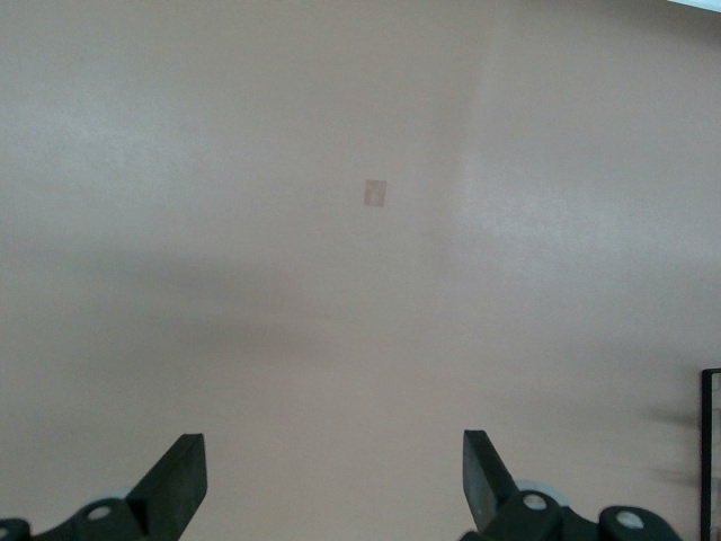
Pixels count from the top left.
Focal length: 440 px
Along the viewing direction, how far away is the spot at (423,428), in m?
0.530 metres.

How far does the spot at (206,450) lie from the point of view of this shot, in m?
0.531 metres.

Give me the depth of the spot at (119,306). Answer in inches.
20.3 inches.

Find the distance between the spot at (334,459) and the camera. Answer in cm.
53.2 centimetres.

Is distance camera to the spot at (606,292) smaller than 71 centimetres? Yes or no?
Yes.

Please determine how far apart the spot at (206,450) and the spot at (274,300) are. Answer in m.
0.204 metres.

